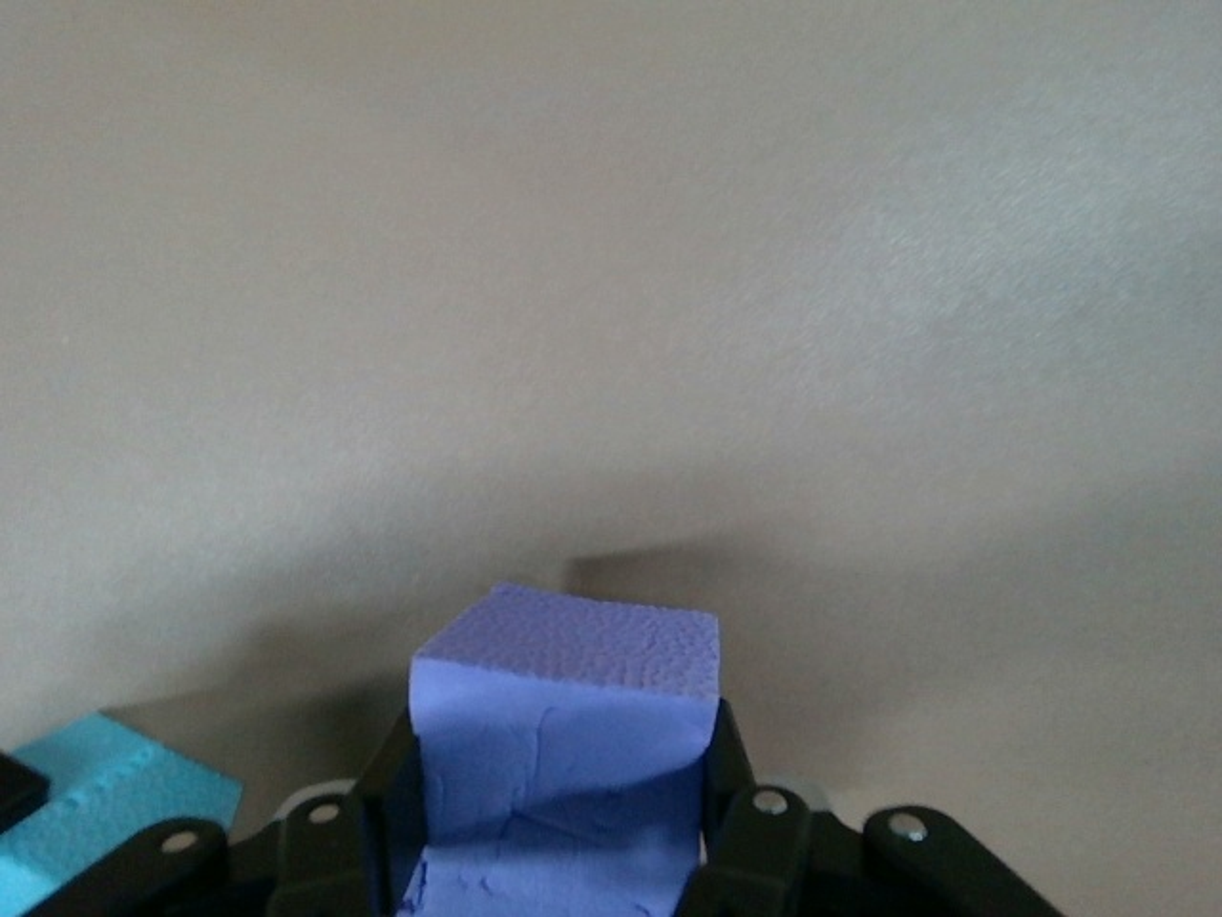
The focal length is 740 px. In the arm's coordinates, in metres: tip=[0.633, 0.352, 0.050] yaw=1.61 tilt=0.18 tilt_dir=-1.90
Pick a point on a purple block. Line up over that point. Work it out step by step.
Purple block: pixel (558, 736)
Spot straight below the gripper: (566, 730)
Gap right in the picture: about 0.007 m
Gap up in the picture: about 0.015 m
Picture right, in the arm's axes = (cos(yaw), sin(yaw)) = (cos(1.61), sin(1.61)) = (-0.039, 0.999)
Picture up, in the arm's axes = (-sin(yaw), cos(yaw)) = (-0.999, -0.039)
Move = gap right * picture right + gap up * picture up = 0.007 * (-0.039, 0.999) + 0.015 * (-0.999, -0.039) = (-0.015, 0.006) m
Goal = tip + move = (0.633, 0.352) + (-0.015, 0.006) = (0.618, 0.358) m
Length of the move = sqrt((-0.015)^2 + 0.006^2) = 0.016 m
Already lined up (within 0.02 m)? 0.016 < 0.02, so yes
